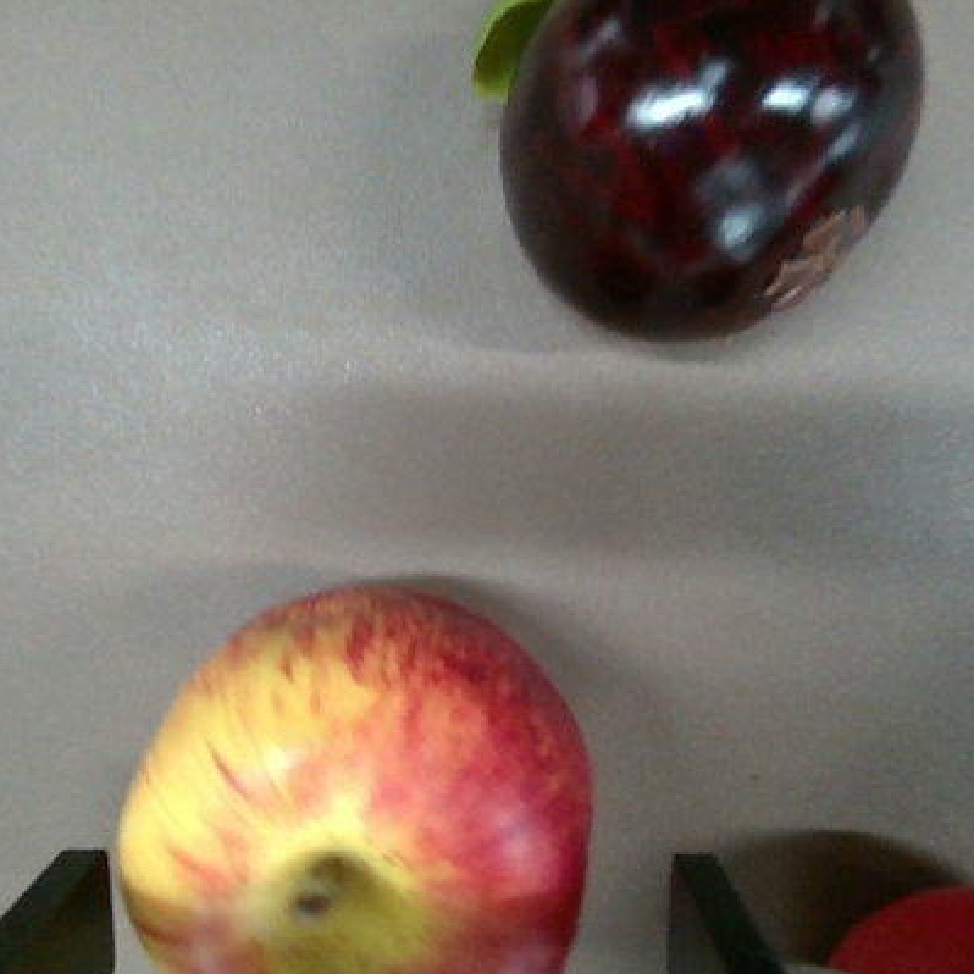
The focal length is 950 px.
Operator: are your jaws right of the dark plum at pixel 711,120?
A. Yes
B. No
Robot: B. No
Operator: Can you tell me whether the gripper should move up or down in the image to get away from the apple at pixel 357,818?
A. down
B. up
Robot: A. down
Operator: Relative to the apple at pixel 357,818, is the dark plum at pixel 711,120 up or down in the image?
A. down
B. up
Robot: B. up
Operator: In the frame, is the apple at pixel 357,818 to the right or to the left of the dark plum at pixel 711,120?
A. left
B. right
Robot: A. left
